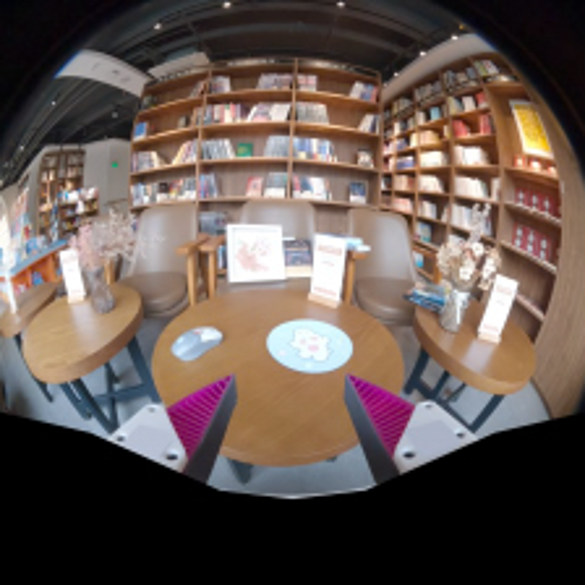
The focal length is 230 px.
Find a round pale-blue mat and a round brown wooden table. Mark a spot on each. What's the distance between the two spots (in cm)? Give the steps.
Round pale-blue mat: at (309, 351), depth: about 50.2 cm
Round brown wooden table: at (249, 309), depth: about 66.5 cm
Difference in the image plane: about 18.4 cm
Depth difference = 66.5 - 50.2 = 16.3 cm
Straight-line distance = sqrt(difference in the image plane^2 + depth difference^2) = sqrt(18.4^2 + 16.3^2) = 24.6 cm
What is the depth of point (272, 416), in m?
0.335
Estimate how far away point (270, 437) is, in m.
0.296
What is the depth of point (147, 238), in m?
1.183
